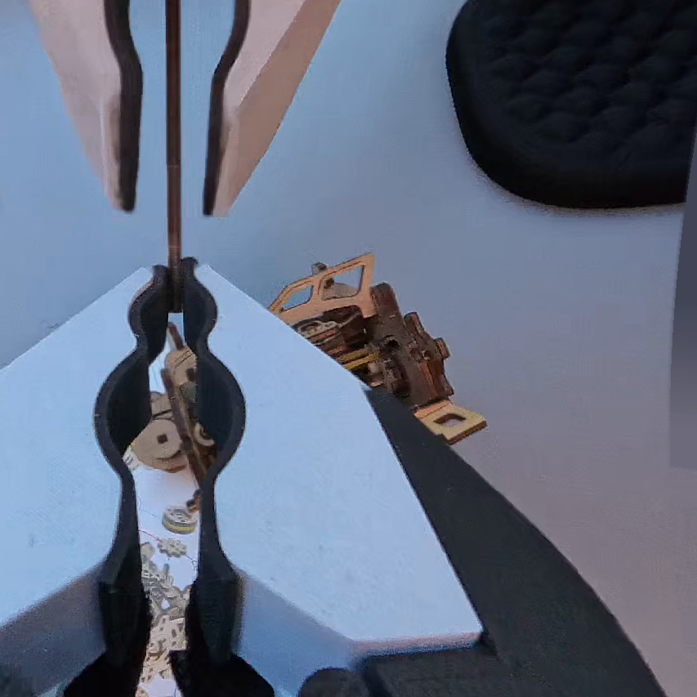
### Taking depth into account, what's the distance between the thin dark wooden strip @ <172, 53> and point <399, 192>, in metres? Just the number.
0.166

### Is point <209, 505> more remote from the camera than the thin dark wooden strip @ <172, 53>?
no

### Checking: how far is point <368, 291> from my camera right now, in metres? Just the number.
0.220

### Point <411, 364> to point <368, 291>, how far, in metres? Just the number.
0.027

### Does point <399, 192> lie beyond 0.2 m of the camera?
yes

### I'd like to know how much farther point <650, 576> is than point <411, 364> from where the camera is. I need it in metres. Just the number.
0.048

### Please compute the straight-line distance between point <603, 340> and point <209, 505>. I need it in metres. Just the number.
0.240

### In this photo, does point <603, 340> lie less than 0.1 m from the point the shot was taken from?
no

